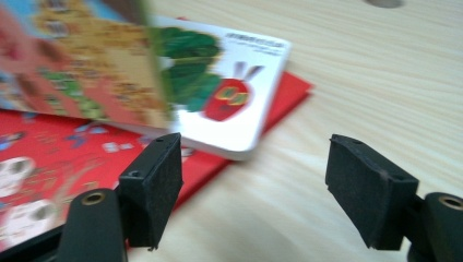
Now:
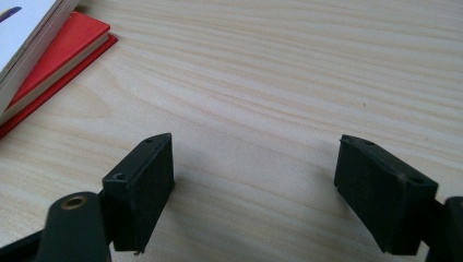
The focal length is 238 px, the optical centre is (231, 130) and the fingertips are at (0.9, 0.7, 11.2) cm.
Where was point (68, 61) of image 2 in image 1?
[286, 107]
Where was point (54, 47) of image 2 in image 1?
[279, 96]
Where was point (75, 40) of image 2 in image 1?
[290, 93]
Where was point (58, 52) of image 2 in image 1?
[280, 100]
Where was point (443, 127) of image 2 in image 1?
out of view
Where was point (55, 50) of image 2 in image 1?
[279, 98]
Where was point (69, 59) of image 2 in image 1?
[286, 105]
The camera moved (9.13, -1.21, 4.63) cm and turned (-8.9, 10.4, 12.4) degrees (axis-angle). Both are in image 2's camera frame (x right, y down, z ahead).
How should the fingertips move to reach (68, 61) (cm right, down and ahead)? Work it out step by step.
In image 1: (286, 107)
Lens distortion: small
With the camera's turn undone = (286, 107) rotated by (8.9, -10.4, -12.4) degrees = (233, 63)
Shift in x = 233 - 68 = 165 px
Pixels from centre = 233 - 231 = 2 px
Depth = (focal length * move right - pixels from centre * move ahead) / shift = (238 * 9.13 - 2 * 4.63) / 165 = (2172.94 - 9.26) / 165 = 2163.68 / 165 = 13.1 cm
Right of the camera = (x - centre x) * depth / focal length = (68 - 231) * 13.1 / 238 = -9.0 cm
Down from the camera = (y - centre y) * depth / focal length = (61 - 130) * 13.1 / 238 = -3.8 cm
Offset = (right, down, depth) - fingertips = (-9.0, -3.8, 13.1) - (0.9, 0.7, 11.2) = (-9.9, -4.5, 1.9) cm
Between the fingers? no
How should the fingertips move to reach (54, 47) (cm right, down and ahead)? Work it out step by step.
In image 1: (279, 96)
Lens distortion: small
With the camera's turn undone = (279, 96) rotated by (8.9, -10.4, -12.4) degrees = (224, 53)
Shift in x = 224 - 54 = 170 px
Pixels from centre = 224 - 231 = -7 px
Depth = (focal length * move right - pixels from centre * move ahead) / shift = (238 * 9.13 - (-7) * 4.63) / 170 = (2172.94 - (-32.41)) / 170 = 2205.35 / 170 = 13.0 cm
Right of the camera = (x - centre x) * depth / focal length = (54 - 231) * 13.0 / 238 = -9.7 cm
Down from the camera = (y - centre y) * depth / focal length = (47 - 130) * 13.0 / 238 = -4.5 cm
Offset = (right, down, depth) - fingertips = (-9.7, -4.5, 13.0) - (0.9, 0.7, 11.2) = (-10.6, -5.2, 1.8) cm
Between the fingers? no
